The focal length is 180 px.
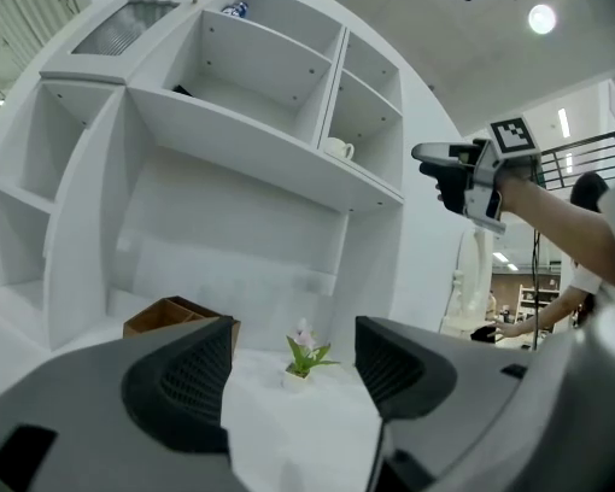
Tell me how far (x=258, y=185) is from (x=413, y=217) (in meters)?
0.744

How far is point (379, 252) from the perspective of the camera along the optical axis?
1.690 ft

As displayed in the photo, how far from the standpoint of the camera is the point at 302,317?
577 mm

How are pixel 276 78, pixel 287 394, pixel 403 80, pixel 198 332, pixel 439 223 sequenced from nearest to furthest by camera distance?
1. pixel 198 332
2. pixel 287 394
3. pixel 276 78
4. pixel 403 80
5. pixel 439 223

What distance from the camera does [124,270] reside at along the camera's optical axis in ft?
1.273

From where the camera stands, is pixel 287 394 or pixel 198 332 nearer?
pixel 198 332

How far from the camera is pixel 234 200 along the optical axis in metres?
0.522

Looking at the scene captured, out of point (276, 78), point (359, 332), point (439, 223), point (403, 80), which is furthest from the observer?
point (439, 223)

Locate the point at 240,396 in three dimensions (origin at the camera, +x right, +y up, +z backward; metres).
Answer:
(-0.124, -0.298, -0.291)

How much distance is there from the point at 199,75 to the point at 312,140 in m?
0.508

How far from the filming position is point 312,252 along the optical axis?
0.638 meters

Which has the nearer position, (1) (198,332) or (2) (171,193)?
(1) (198,332)

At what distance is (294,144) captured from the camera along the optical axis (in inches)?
12.58

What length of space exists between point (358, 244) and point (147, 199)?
67.7 centimetres

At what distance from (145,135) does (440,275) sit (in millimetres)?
1445

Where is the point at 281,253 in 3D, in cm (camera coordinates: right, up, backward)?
(-8.4, -2.6, -59.1)

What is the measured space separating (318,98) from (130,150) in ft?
1.548

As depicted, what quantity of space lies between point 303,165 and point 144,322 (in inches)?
19.79

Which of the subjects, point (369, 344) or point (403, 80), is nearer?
point (369, 344)

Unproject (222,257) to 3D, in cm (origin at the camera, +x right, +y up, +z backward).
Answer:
(-25.4, -3.7, -51.4)

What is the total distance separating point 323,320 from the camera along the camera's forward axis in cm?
60.8

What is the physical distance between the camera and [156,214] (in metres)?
0.425

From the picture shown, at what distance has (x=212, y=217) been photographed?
0.497 metres
